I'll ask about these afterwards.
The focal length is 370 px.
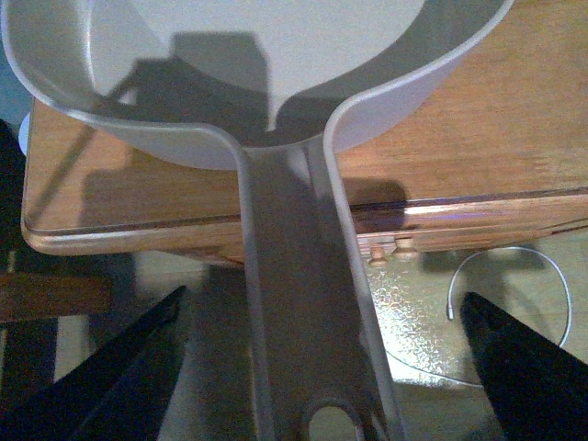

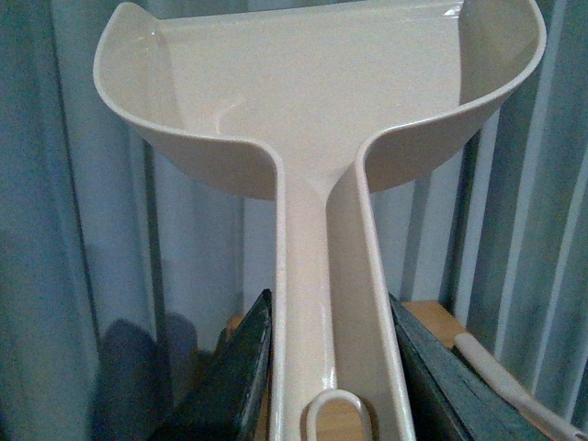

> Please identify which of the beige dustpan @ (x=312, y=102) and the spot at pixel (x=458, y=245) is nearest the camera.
beige dustpan @ (x=312, y=102)
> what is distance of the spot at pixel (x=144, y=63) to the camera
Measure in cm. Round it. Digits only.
21
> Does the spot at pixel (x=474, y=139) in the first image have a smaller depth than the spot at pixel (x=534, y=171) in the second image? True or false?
true
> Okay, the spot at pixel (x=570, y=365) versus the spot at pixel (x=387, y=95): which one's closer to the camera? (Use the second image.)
spot at pixel (x=387, y=95)
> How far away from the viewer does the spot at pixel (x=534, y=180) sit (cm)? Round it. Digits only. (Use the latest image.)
76
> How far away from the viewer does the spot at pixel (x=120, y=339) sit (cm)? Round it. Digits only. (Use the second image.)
73
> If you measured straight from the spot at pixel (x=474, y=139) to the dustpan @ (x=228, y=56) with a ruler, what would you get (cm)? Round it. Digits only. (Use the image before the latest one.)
13
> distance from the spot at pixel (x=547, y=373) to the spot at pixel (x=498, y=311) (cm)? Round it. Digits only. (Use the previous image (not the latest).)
2
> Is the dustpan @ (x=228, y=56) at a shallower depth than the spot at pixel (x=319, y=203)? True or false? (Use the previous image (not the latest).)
false
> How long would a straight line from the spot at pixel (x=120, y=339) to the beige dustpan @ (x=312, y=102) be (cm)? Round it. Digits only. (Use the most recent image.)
70
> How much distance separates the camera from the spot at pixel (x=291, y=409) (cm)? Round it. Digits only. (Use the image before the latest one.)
9
